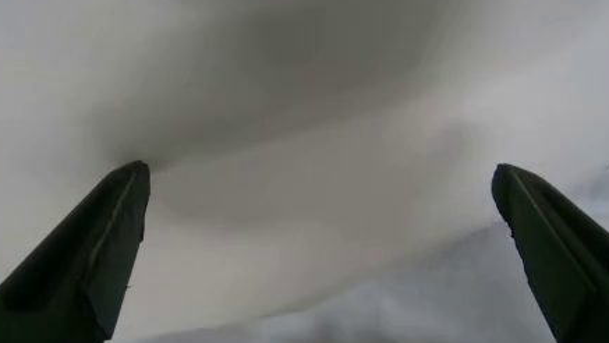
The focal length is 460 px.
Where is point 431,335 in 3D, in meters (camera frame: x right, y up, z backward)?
(0.175, -0.227, -0.628)

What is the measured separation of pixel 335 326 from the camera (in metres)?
0.695

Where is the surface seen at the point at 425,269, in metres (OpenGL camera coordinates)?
(0.170, -0.139, -0.644)

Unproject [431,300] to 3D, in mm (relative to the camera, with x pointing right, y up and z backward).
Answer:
(177, -181, -639)

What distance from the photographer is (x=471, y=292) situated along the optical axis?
2.028 feet

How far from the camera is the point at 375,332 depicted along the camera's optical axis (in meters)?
0.664

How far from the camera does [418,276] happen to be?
646 mm

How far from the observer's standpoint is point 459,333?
61.1cm

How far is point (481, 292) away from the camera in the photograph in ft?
2.011

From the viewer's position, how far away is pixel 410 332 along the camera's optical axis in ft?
2.106

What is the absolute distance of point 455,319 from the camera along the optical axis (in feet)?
2.032

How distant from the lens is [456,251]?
62.9 cm
